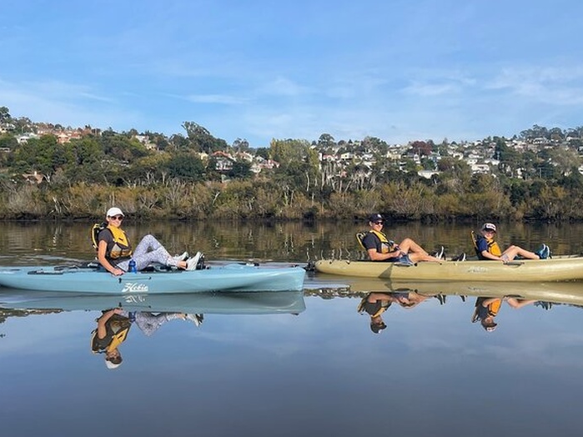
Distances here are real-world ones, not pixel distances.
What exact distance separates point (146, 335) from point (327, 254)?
1341 cm

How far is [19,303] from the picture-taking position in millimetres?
11014

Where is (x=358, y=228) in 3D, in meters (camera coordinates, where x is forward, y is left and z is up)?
(43.04, -4.57, -0.66)

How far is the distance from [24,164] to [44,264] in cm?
6027

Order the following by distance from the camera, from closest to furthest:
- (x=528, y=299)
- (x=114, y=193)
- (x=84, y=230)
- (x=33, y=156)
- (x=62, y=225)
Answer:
(x=528, y=299) < (x=84, y=230) < (x=62, y=225) < (x=114, y=193) < (x=33, y=156)

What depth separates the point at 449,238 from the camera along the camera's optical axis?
101ft

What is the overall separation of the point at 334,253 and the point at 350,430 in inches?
651

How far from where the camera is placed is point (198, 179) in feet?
228

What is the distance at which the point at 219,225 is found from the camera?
46602 millimetres

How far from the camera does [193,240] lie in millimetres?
29310

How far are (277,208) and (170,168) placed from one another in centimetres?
1967

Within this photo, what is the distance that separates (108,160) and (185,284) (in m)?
72.5

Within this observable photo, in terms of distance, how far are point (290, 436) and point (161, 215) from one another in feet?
168

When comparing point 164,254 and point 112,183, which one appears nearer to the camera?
point 164,254

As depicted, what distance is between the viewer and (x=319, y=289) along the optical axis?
12.7m

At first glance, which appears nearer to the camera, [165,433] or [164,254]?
[165,433]

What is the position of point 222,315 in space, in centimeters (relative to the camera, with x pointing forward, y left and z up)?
(992, 109, -153)

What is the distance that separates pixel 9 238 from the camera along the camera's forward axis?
30267mm

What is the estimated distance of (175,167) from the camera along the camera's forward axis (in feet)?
231

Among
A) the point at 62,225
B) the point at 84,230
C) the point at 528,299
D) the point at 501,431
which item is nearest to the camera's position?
the point at 501,431

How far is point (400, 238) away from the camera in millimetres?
31433

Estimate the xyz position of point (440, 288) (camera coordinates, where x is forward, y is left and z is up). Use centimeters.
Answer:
(1237, -294, -139)

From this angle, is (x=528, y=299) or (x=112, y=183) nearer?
(x=528, y=299)
